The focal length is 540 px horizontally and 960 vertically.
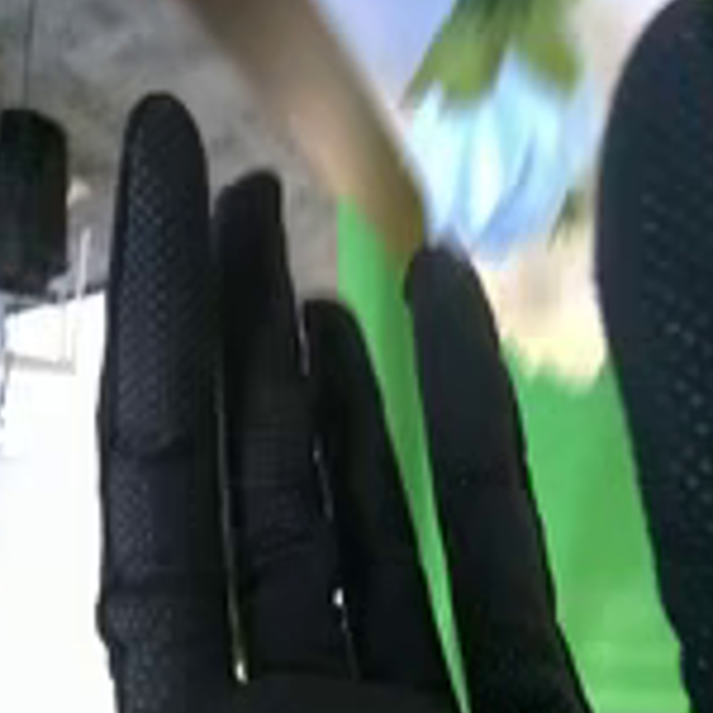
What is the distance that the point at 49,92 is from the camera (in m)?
1.620

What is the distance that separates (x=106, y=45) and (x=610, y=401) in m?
1.376

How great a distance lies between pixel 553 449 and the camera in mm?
1203

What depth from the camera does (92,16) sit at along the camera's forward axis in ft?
4.669

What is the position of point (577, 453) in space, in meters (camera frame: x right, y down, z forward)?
(0.498, 0.124, 1.181)

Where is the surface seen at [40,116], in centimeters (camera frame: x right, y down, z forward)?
(-96.2, -40.9, 169.8)

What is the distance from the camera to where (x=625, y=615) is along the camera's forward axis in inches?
44.02

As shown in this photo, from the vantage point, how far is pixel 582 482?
3.849 ft

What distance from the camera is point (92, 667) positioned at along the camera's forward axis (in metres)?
2.751

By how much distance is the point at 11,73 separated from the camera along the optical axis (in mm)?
1561

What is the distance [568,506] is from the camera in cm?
118.0

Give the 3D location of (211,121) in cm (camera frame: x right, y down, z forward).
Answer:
(-44.8, -40.9, 171.3)

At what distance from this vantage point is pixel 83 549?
111.63 inches
